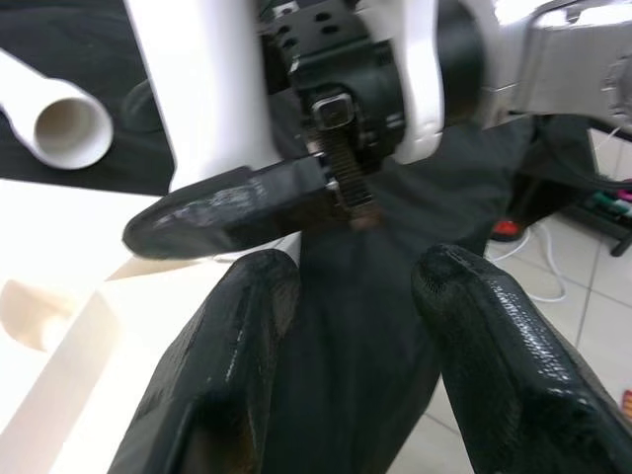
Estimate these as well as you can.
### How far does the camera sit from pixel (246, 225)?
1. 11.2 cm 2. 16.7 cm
1

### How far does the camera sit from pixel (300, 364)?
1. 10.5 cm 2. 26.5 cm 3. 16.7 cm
3

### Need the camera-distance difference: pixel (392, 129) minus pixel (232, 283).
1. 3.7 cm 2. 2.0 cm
1

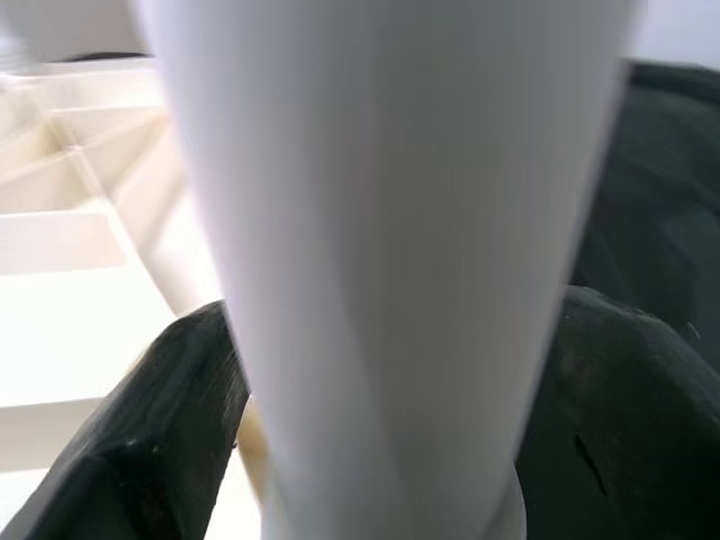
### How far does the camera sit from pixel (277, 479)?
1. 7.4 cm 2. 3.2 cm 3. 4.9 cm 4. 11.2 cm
1

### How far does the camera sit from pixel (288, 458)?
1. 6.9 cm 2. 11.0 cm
1

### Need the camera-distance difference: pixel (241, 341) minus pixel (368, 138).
2.3 cm.

